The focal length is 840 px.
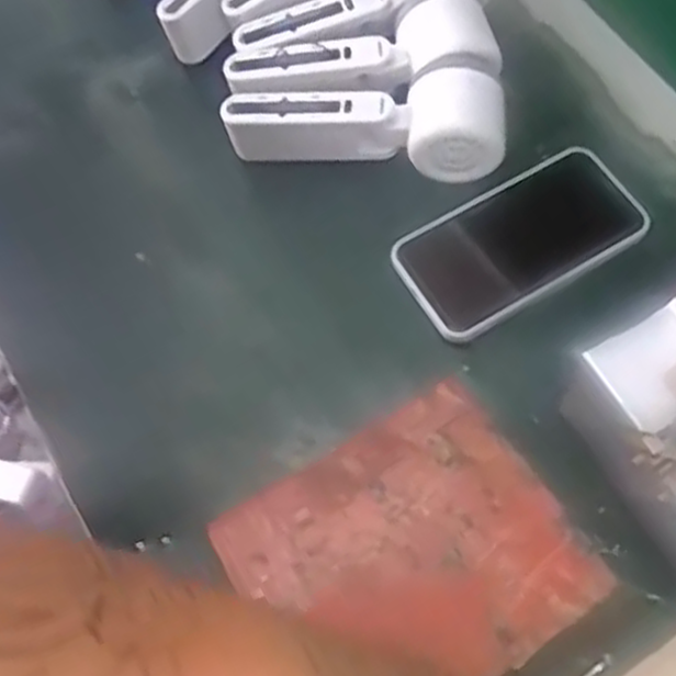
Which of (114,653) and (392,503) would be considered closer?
(114,653)

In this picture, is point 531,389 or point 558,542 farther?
point 531,389

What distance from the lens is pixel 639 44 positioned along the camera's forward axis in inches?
23.33

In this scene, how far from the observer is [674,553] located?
40.4 cm

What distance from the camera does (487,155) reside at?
486mm

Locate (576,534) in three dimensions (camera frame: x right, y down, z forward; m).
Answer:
(0.110, 0.091, 0.379)

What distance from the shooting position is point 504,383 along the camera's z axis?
17.72 inches

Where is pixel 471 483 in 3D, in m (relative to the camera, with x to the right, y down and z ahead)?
(0.064, 0.069, 0.393)

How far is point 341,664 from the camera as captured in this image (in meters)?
0.253

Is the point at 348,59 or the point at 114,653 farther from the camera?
the point at 348,59

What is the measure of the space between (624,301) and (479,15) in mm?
192

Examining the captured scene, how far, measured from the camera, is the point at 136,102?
524 millimetres

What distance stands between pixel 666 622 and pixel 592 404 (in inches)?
4.43

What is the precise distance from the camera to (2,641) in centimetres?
21.5

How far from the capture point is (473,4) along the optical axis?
0.492m

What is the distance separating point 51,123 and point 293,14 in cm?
15.6

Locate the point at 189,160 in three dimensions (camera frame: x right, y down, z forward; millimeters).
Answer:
(-88, -107, 513)

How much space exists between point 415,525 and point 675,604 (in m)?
0.136

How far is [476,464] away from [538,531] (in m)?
0.042

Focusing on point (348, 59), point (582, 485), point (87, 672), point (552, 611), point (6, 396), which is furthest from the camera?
point (6, 396)

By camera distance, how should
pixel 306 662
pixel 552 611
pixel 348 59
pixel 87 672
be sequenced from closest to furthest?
pixel 87 672, pixel 306 662, pixel 552 611, pixel 348 59

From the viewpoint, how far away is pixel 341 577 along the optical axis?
0.381 m
